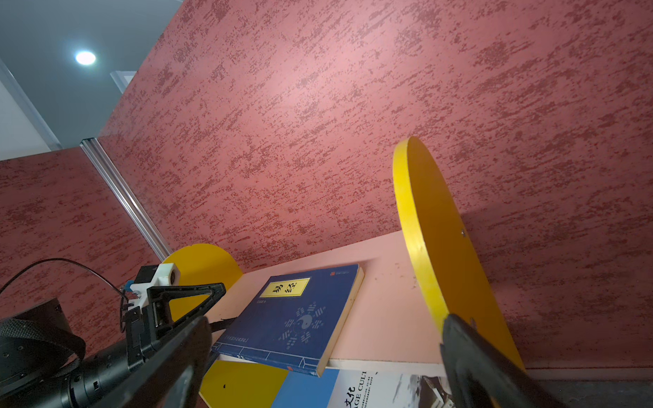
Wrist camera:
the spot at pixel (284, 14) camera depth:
40 cm.
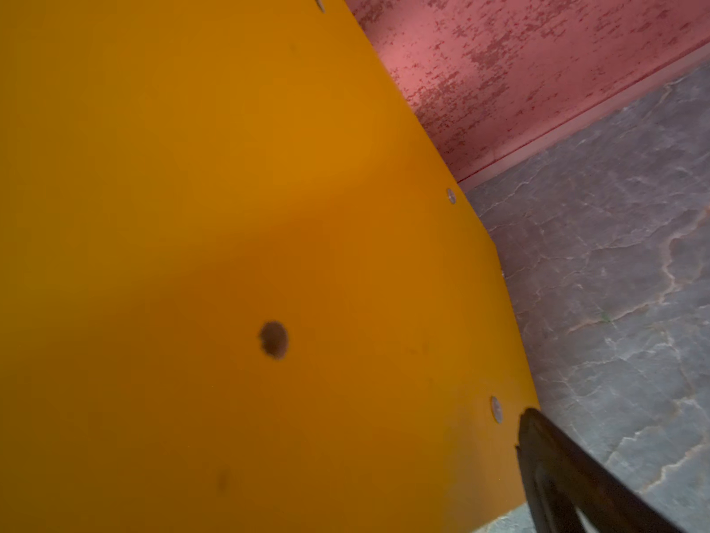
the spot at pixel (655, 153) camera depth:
26 cm.
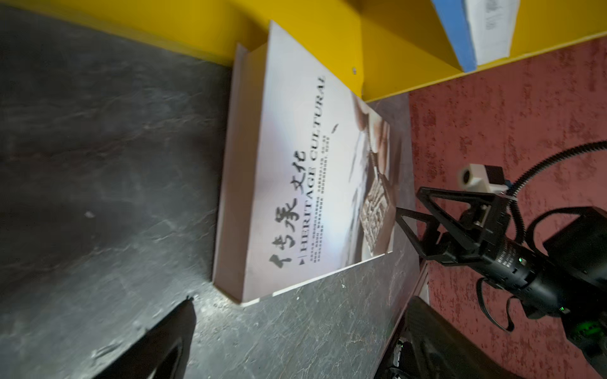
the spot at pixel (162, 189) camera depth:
14 cm.
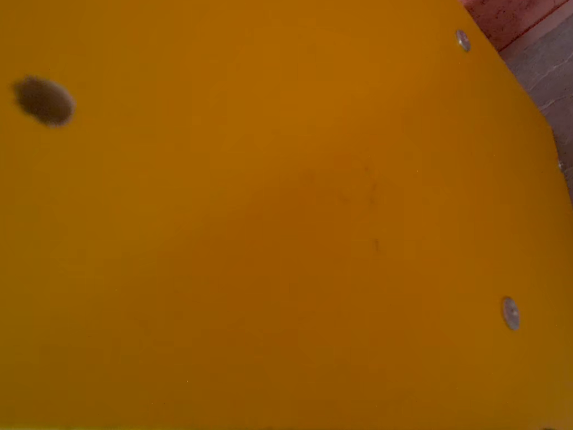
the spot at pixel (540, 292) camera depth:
14 cm.
